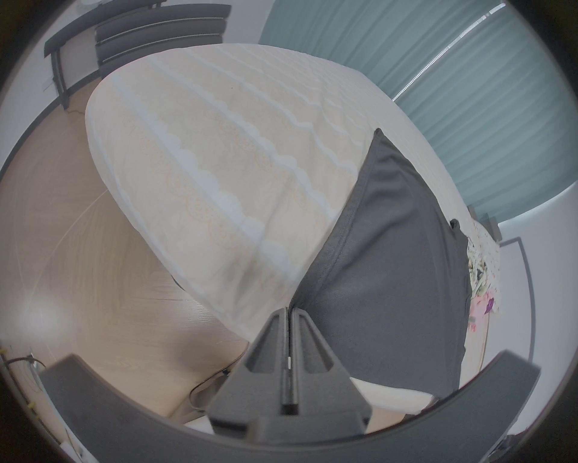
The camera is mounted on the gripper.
The point at (365, 343) lies at roughly 14 cm from the camera.
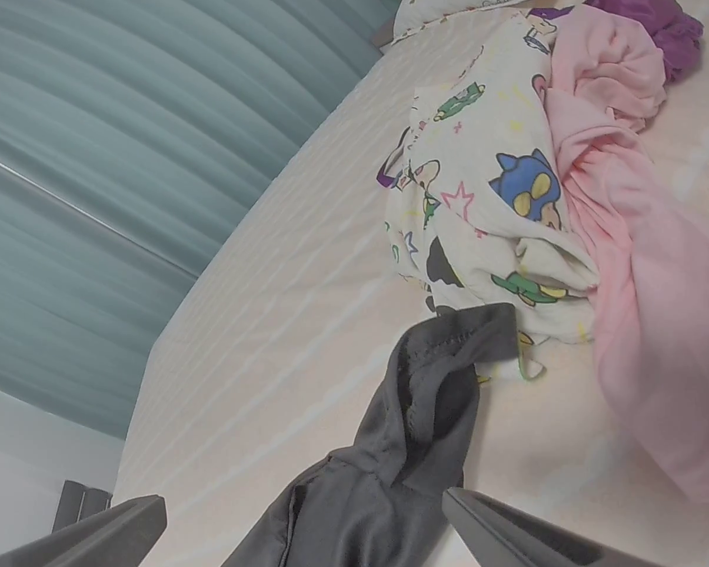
The point at (272, 136) lies at roughly 126 cm from the camera.
